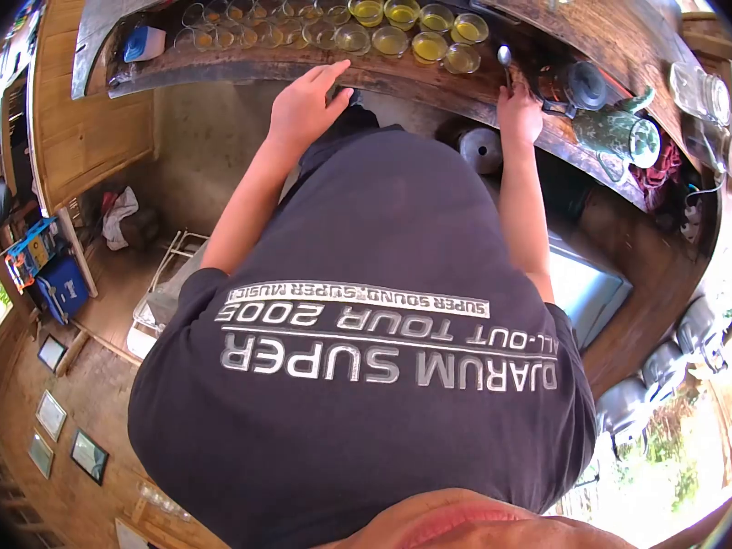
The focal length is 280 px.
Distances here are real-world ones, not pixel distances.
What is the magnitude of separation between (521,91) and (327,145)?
38.9cm

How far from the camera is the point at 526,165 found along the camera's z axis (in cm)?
41.3

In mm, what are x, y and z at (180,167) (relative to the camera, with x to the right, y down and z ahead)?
(-1274, -731, 1540)

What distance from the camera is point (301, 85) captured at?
12.99 inches

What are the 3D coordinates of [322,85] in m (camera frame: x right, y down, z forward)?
(-0.063, -0.267, 0.333)

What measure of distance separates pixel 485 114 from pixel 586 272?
0.625 meters

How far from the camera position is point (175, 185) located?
1.645 metres

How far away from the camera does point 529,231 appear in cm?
40.1

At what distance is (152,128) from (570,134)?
2.136 m

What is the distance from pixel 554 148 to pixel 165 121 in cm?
201.2

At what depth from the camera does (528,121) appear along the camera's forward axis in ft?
1.298

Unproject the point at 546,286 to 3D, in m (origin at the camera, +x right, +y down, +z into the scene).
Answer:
(0.287, 0.020, 0.384)

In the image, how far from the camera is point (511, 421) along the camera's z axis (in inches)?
6.61

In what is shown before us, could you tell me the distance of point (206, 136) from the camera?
138.6 cm

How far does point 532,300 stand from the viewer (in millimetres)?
229

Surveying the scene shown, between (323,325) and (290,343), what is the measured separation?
0.082ft

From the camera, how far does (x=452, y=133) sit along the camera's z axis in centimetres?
178.7

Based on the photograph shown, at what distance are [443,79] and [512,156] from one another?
0.714 feet
